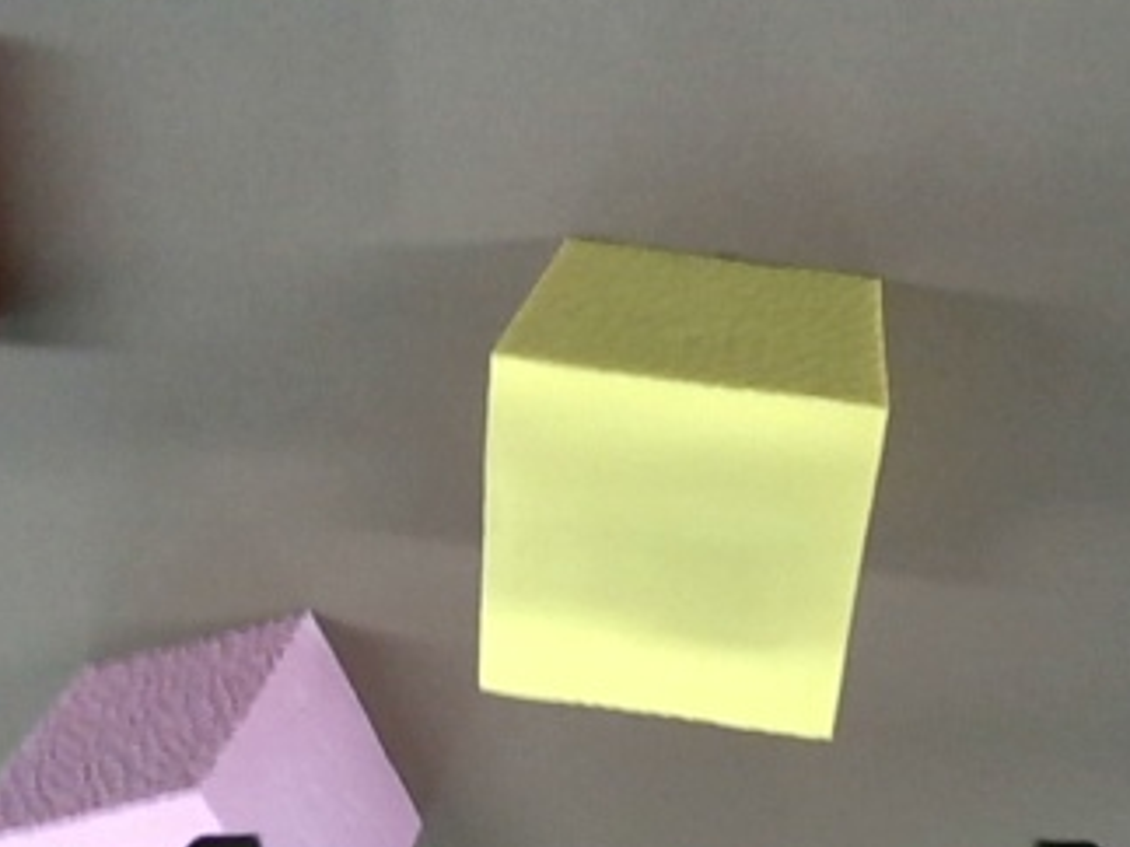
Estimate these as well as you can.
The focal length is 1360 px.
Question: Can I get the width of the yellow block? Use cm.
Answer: 6.0 cm

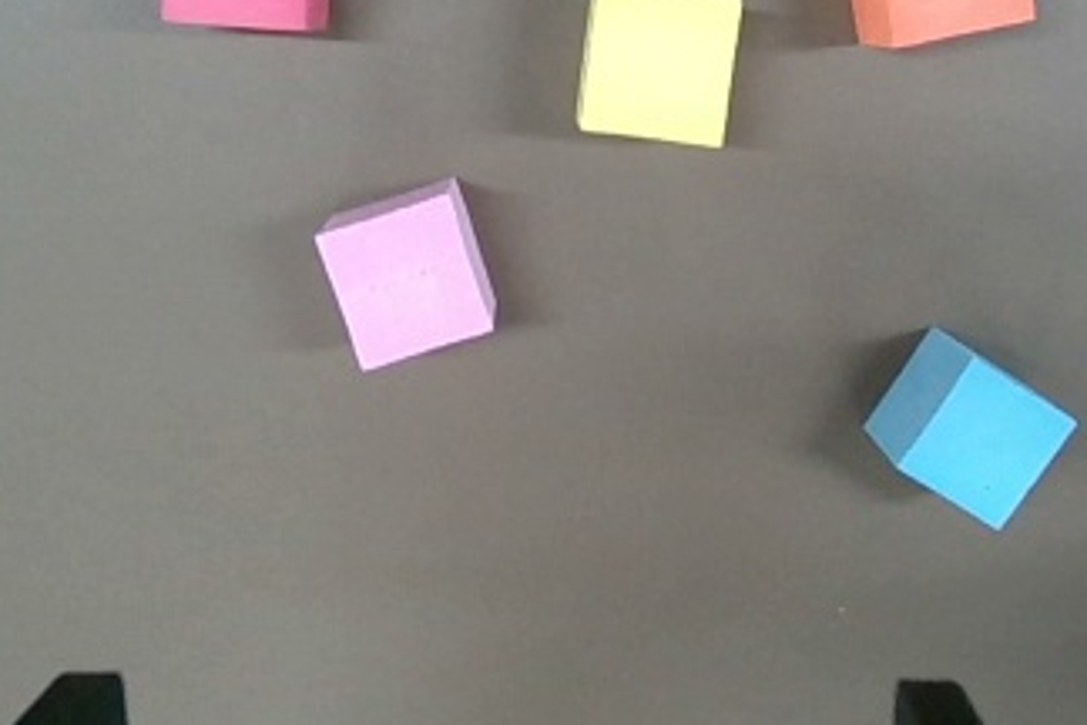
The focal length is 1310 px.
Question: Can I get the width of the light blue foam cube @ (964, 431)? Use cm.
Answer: 7.6 cm

